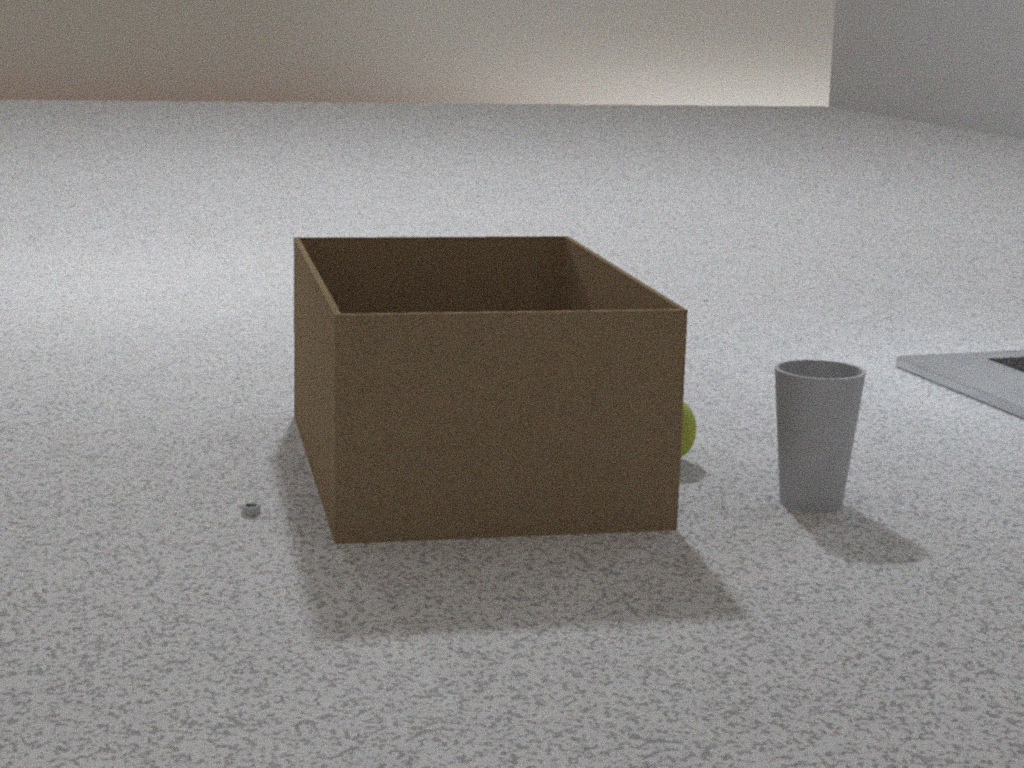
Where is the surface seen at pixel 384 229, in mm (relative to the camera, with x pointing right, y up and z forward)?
(-213, 258, 2838)

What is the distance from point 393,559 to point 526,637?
171 millimetres

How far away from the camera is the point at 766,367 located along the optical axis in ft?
6.11

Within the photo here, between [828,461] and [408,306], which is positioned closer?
[828,461]

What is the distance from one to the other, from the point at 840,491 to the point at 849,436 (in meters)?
0.05

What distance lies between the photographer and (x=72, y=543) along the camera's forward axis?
1.23 metres

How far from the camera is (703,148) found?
14.640 ft

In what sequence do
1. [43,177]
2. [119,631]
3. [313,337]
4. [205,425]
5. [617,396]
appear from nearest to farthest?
[119,631]
[617,396]
[313,337]
[205,425]
[43,177]

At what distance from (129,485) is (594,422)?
39.0 cm

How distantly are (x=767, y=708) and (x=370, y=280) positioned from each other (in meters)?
0.73

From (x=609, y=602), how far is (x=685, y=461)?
36.5 cm

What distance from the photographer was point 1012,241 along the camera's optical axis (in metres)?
2.88

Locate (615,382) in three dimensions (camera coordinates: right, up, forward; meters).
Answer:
(0.076, 0.001, 1.253)

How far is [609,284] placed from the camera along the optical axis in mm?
1451

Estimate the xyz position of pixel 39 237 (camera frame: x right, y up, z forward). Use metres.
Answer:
(-0.739, 0.229, 2.656)

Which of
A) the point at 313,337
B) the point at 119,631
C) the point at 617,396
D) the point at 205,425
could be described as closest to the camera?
the point at 119,631

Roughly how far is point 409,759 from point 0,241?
190.6 centimetres

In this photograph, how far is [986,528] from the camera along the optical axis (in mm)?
1314

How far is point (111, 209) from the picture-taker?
299.8 centimetres

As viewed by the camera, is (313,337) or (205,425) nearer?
(313,337)

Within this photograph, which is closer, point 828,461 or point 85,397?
point 828,461

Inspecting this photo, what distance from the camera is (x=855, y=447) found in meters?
1.54

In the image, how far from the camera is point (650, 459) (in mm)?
1273
